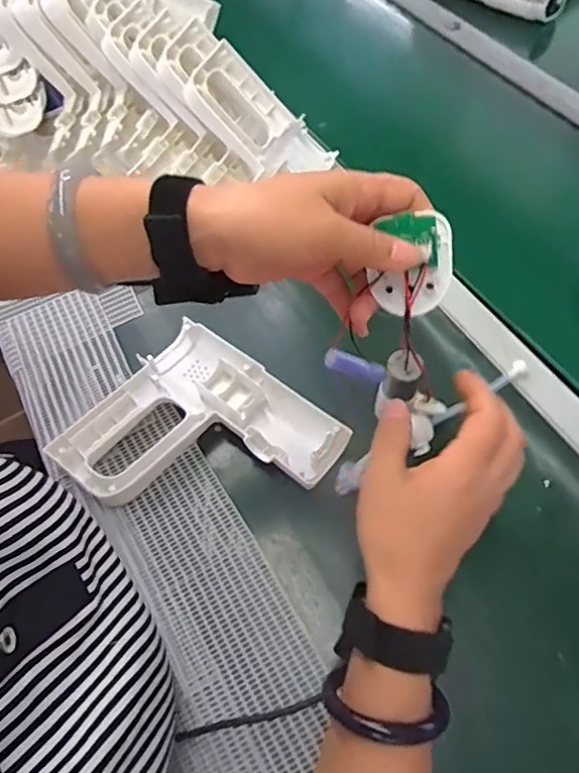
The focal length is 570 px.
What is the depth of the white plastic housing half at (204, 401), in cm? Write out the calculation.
Opposite edges: (141, 360), (317, 484)
Actual span ≈ 19.2 cm
Apparent span = √((317 − 141)² + (484 − 360)²) = 215 px
Distance = focal length × actual span / apparent span = 570 × 19.2 / 215 = 50.9 cm
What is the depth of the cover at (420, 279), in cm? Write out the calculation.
Opposite edges: (412, 212), (412, 317)
Actual span ≈ 6.1 cm
Apparent span = 317 − 212 = 105 px
Distance = focal length × actual span / apparent span = 570 × 6.1 / 105 = 33.1 cm
